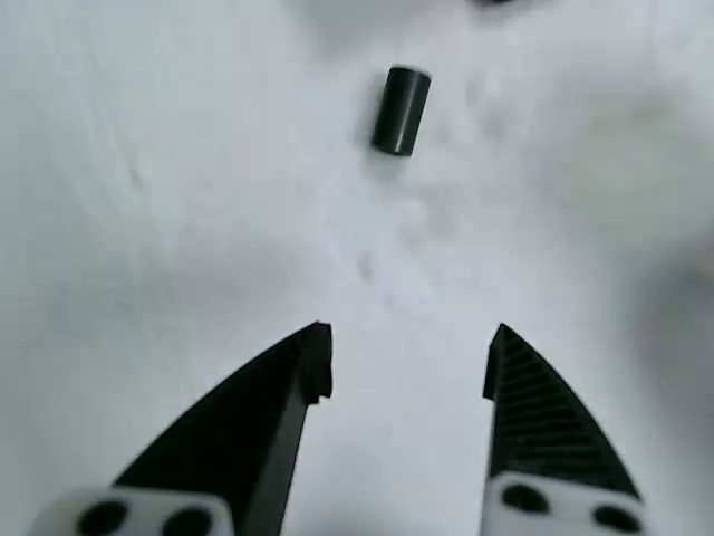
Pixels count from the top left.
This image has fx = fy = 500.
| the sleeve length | 37 mm |
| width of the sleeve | 18 mm |
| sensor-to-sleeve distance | 213 mm |
